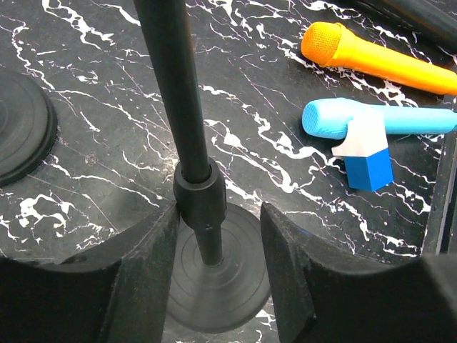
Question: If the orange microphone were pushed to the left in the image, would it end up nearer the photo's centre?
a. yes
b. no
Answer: a.

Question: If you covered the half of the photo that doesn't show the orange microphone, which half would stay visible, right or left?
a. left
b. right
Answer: b.

